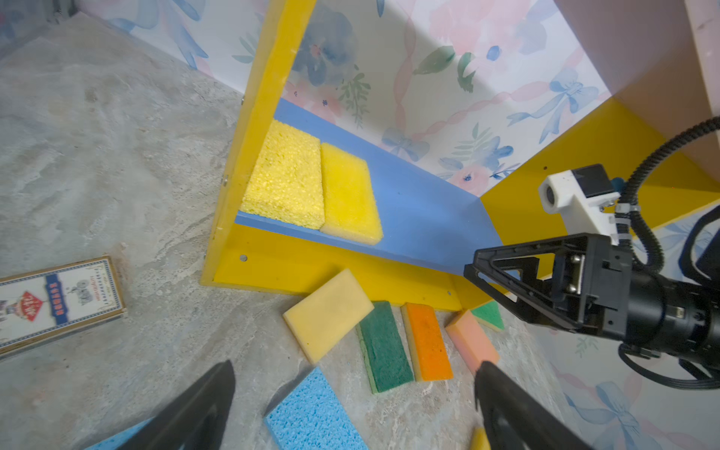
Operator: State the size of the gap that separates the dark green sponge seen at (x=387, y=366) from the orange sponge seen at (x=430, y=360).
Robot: Roughly 2.6 cm
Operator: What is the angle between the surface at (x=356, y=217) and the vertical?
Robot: Roughly 85 degrees
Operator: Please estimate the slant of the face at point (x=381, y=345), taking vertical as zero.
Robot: Roughly 89 degrees
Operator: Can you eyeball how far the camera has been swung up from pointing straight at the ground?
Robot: Roughly 51 degrees
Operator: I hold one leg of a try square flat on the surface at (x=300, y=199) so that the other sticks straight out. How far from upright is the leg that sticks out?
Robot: Roughly 1 degree
